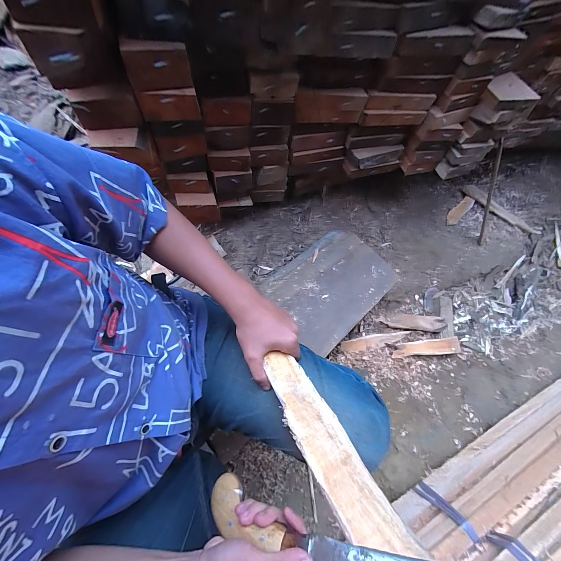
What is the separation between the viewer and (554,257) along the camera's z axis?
117.4 centimetres

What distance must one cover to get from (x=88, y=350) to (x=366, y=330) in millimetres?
948

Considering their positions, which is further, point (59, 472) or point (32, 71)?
point (32, 71)

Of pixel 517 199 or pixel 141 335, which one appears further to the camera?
pixel 517 199

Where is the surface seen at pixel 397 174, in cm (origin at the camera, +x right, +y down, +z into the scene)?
(52.4, -47.5, 115.1)

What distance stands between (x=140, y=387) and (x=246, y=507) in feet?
0.591

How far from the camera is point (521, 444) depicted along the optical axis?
664mm

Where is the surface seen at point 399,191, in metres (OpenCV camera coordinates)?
(0.541, -0.403, 1.164)

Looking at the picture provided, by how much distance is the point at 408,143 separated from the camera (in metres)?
0.824

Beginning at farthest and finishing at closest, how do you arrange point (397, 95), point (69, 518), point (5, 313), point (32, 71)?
point (32, 71)
point (397, 95)
point (69, 518)
point (5, 313)

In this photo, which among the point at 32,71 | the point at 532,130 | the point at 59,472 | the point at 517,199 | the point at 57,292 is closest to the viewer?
the point at 57,292

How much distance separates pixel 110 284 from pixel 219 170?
0.654 metres

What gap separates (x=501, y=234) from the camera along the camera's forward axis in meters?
1.147

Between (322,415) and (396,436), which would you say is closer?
(322,415)

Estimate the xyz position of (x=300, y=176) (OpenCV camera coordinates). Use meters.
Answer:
(0.073, -0.372, 0.914)

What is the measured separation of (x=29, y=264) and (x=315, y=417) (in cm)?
30.9

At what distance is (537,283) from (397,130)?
0.958m

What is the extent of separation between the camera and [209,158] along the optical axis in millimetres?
762

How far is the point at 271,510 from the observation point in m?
0.279

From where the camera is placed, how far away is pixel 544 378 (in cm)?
88.1

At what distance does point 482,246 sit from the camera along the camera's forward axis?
1107mm

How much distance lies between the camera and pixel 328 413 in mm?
317

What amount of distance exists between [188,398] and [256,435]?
12.1 centimetres
